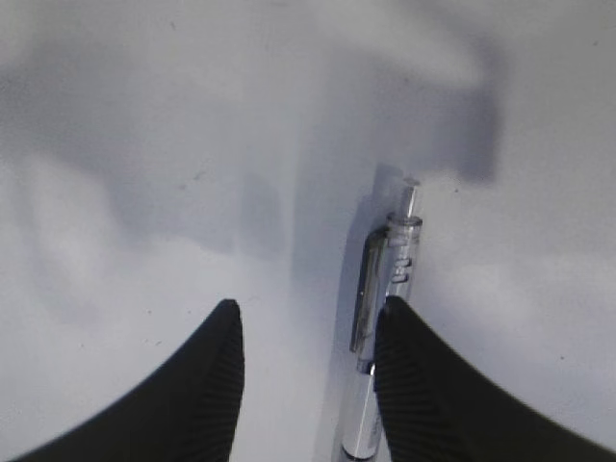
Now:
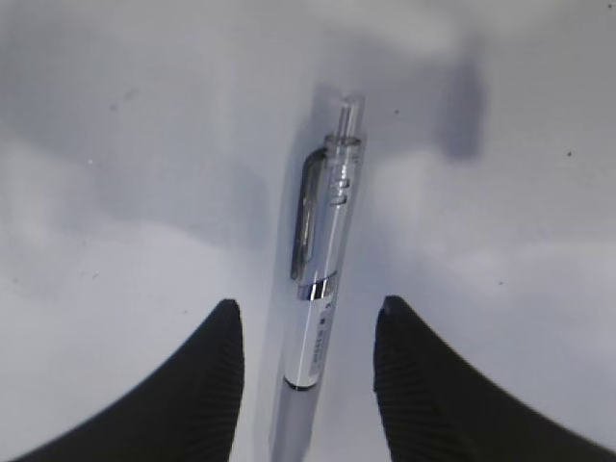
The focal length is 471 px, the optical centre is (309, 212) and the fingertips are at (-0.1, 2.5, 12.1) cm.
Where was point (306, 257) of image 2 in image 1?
[365, 331]
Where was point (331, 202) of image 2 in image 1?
[393, 280]
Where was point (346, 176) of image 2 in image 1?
[408, 256]
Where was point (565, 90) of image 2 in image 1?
out of view
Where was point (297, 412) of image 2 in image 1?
out of view
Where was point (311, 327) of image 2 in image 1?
[371, 401]
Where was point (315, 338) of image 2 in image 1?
[374, 411]
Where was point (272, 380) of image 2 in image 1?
[330, 446]
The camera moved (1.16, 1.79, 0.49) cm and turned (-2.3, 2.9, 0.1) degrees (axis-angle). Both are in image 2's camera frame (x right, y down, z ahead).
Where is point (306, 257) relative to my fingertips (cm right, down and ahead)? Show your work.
Same point in image 1: (365, 331)
Lens distortion: small
Corrected for the turn = (365, 331) rotated by (2.3, -2.9, -0.1) degrees = (341, 310)
Shift in y = 310 − 257 = 53 px
Pixels from centre = 310 − 212 = 98 px
Depth = (focal length × move down − pixels from centre × move ahead) ÷ shift = (471 × 1.79 − 98 × 0.49) ÷ 53 = (843.09 − 48.02) ÷ 53 = 795.07 ÷ 53 = 15.0 cm
Right of the camera = (x − centre x) × depth ÷ focal length = (306 − 309) × 15.0 ÷ 471 = -0.1 cm
Down from the camera = (y − centre y) × depth ÷ focal length = (257 − 212) × 15.0 ÷ 471 = 1.4 cm
Offset = (right, down, depth) − fingertips = (-0.1, 1.4, 15.0) − (-0.1, 2.5, 12.1) = (0.0, -1.1, 2.9) cm
Between the fingers? no
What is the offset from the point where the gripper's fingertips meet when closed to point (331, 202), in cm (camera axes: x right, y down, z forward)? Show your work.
Same point in image 1: (393, 280)
Lens distortion: small
Corrected for the turn = (393, 280) rotated by (2.3, -2.9, -0.1) degrees = (368, 260)
Shift in y = 260 − 202 = 58 px
Pixels from centre = 260 − 212 = 48 px
Depth = (focal length × move down − pixels from centre × move ahead) ÷ shift = (471 × 1.79 − 48 × 0.49) ÷ 58 = (843.09 − 23.52) ÷ 58 = 819.57 ÷ 58 = 14.1 cm
Right of the camera = (x − centre x) × depth ÷ focal length = (331 − 309) × 14.1 ÷ 471 = 0.7 cm
Down from the camera = (y − centre y) × depth ÷ focal length = (202 − 212) × 14.1 ÷ 471 = -0.3 cm
Offset = (right, down, depth) − fingertips = (0.7, -0.3, 14.1) − (-0.1, 2.5, 12.1) = (0.8, -2.8, 2.0) cm
Between the fingers? no
